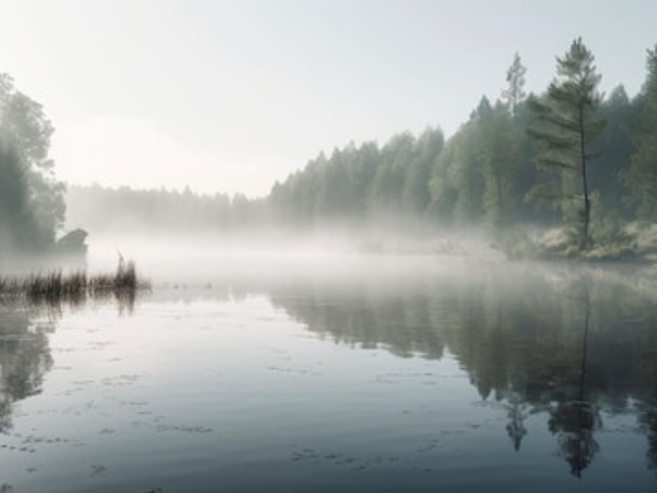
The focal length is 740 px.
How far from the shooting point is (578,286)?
35609mm

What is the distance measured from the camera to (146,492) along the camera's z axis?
23.6 feet

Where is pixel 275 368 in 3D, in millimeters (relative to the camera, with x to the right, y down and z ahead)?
(-1031, 2352, 14253)

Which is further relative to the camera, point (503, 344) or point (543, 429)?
point (503, 344)

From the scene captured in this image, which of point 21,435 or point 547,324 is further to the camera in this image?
point 547,324

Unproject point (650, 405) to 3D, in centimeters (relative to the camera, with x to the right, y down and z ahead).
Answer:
(463, 229, 1088)

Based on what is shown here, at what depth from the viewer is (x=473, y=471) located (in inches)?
312

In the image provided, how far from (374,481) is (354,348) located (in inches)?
363

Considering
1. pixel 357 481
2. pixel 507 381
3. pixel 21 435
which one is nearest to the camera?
pixel 357 481

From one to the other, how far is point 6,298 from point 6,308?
358 centimetres

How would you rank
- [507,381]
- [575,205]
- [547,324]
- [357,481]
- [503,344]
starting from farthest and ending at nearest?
1. [575,205]
2. [547,324]
3. [503,344]
4. [507,381]
5. [357,481]

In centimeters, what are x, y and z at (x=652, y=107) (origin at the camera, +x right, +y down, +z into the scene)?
(3012, -1294, 7039)

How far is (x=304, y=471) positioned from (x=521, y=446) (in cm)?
274

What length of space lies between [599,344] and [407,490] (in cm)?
1103

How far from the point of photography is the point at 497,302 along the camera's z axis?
27509 millimetres

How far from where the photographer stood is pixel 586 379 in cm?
1293

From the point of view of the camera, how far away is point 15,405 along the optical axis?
1090 cm

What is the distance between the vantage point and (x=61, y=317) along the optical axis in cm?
2298

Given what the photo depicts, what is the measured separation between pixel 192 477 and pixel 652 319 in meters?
17.6

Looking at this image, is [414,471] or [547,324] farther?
[547,324]

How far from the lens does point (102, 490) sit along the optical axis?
7221 mm

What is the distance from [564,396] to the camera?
11600 millimetres

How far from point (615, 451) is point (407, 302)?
19.3 metres
